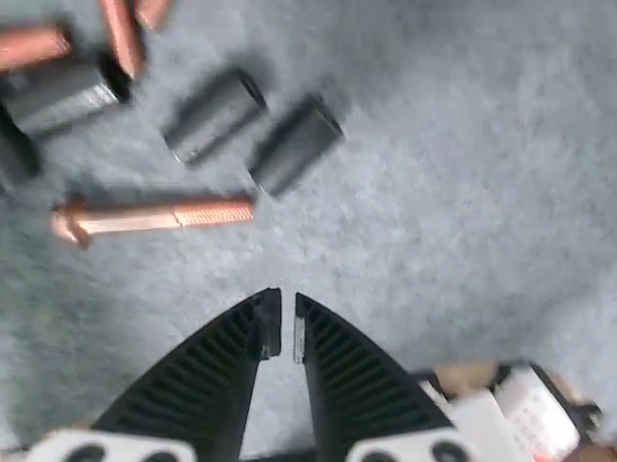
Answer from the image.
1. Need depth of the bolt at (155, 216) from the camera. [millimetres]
171 millimetres
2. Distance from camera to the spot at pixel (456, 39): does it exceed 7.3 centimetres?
yes
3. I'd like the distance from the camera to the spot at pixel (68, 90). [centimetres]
14.0 centimetres
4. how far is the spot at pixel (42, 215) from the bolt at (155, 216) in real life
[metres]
0.048 metres
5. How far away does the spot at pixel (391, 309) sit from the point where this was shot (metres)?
0.215 metres
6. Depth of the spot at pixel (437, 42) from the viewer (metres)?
0.154 metres
